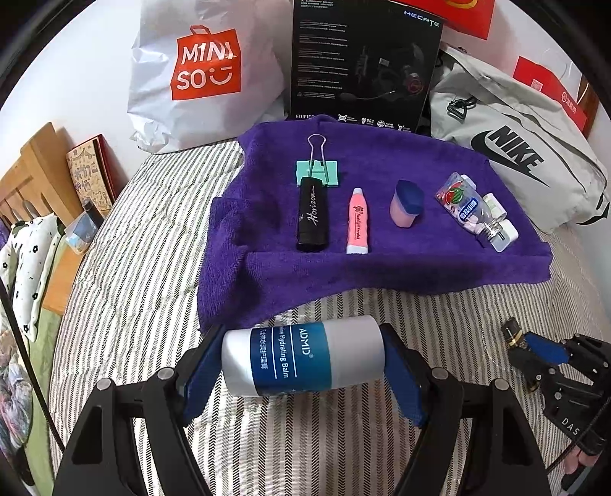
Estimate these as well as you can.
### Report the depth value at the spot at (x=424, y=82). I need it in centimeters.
23.5 centimeters

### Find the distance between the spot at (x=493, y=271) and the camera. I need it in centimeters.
14.8 centimeters

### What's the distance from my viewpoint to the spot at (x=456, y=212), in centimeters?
20.5 centimeters

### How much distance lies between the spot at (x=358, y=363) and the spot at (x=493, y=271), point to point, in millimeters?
150 millimeters

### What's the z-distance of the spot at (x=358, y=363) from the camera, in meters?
0.095 meters

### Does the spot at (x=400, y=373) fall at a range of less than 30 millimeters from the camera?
Nope

